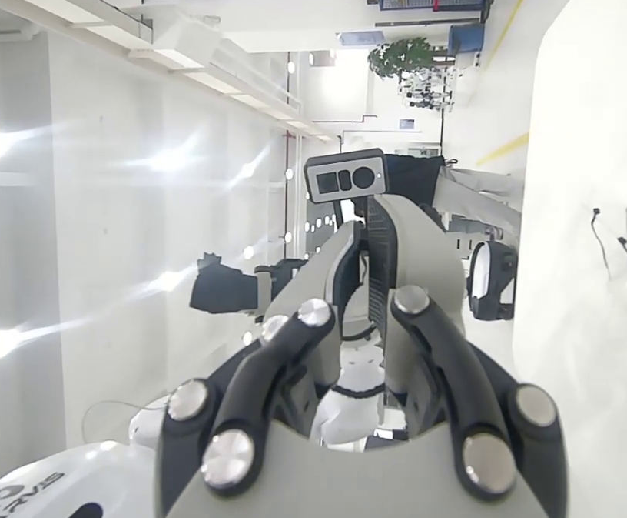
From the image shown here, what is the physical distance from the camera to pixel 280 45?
5.14 m

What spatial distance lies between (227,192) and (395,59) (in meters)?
3.57

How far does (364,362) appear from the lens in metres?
0.31

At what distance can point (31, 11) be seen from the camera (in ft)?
12.02

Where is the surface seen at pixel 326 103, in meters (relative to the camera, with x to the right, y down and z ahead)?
(0.326, -3.354, 7.012)

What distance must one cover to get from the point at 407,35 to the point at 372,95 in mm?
1875

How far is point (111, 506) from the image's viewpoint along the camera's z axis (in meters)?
0.41

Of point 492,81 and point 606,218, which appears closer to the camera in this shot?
point 606,218

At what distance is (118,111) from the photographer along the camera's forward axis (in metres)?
4.43

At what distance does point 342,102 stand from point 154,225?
4.35 meters

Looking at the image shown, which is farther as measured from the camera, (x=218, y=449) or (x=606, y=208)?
(x=606, y=208)

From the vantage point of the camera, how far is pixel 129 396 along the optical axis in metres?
5.05

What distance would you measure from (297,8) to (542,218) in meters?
5.38

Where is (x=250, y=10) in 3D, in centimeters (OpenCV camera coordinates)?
(-88.6, -360.9, 471.0)

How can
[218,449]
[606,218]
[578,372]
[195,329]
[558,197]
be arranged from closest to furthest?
[218,449], [606,218], [578,372], [558,197], [195,329]

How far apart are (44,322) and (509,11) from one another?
19.602 ft

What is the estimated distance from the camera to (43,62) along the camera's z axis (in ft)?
12.42

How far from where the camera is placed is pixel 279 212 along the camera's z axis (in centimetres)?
739.2

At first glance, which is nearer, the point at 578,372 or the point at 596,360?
the point at 596,360

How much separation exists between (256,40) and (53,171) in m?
3.25

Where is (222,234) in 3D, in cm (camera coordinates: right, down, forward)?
(-148.4, -46.8, 610.6)

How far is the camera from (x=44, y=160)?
3.92 metres

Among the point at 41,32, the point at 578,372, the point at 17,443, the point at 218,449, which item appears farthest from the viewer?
the point at 17,443
